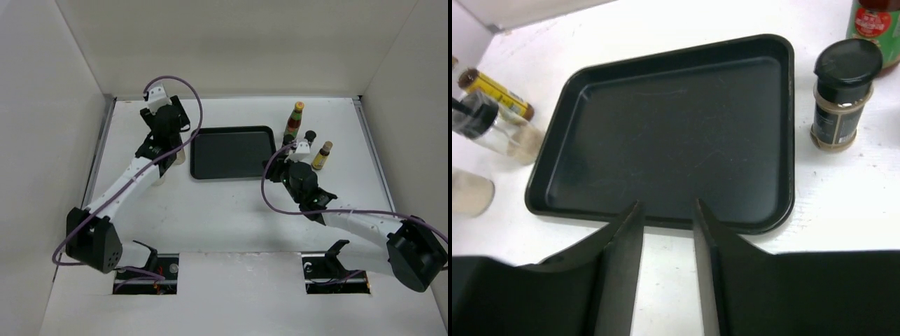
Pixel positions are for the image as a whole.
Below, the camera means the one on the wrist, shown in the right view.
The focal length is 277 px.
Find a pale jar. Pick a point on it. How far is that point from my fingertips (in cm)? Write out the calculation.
Where the fingertips would meet: pixel (668, 205), depth ≈ 14.9 cm
Pale jar: pixel (467, 193), depth ≈ 40.3 cm
Forward = object depth - fingertip depth = 40.3 - 14.9 = 25.4 cm
Right of the fingertips ≈ -30.5 cm
Down from the fingertips ≈ 1.4 cm
Straight-line distance = √(forward² + right² + down²) = √(25.4² + (-30.5)² + 1.4²) = 39.7 cm
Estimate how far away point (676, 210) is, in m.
0.31
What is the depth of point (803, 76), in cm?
31.3
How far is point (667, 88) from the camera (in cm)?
38.5
